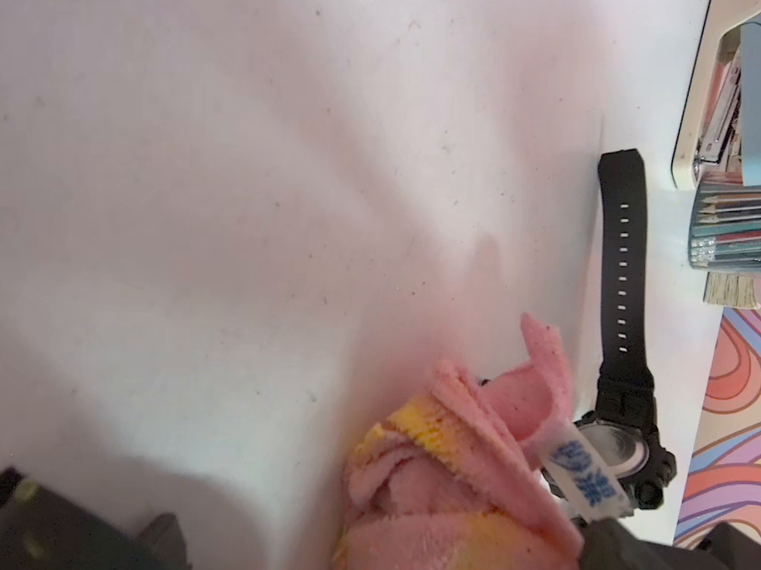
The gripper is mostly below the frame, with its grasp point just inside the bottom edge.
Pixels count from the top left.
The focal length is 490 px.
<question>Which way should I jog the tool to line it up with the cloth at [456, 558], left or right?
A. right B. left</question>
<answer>A</answer>
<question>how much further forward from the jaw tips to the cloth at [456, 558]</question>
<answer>0.5 inches</answer>
